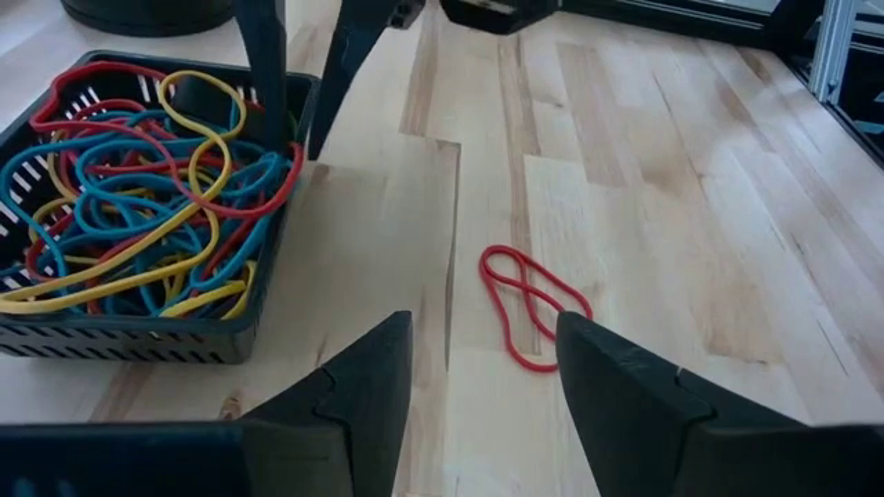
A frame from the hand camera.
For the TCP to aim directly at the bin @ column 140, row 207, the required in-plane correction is 12.4 cm left and 1.5 cm up.
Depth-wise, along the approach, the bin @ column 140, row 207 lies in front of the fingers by 6.3 cm.
